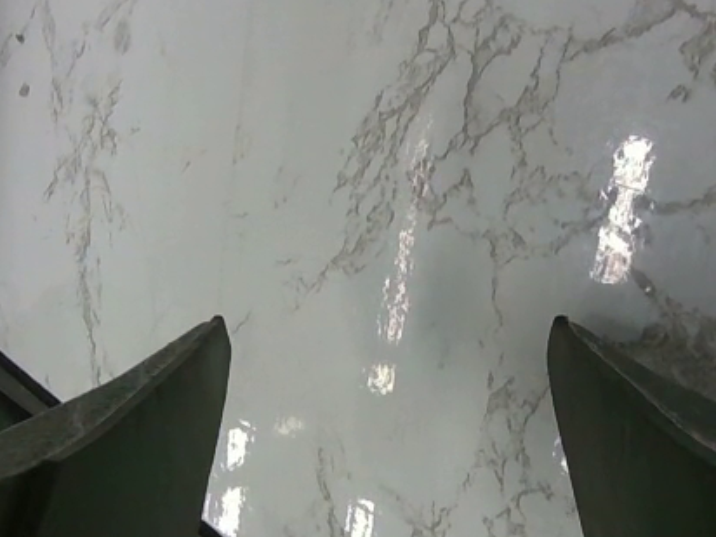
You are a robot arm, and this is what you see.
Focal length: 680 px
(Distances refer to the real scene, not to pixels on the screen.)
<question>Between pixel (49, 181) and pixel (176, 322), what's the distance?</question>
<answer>Approximately 11.5cm.</answer>
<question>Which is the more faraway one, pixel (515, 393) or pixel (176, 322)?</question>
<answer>Pixel (176, 322).</answer>
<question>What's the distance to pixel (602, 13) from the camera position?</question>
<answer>Approximately 13.9cm.</answer>
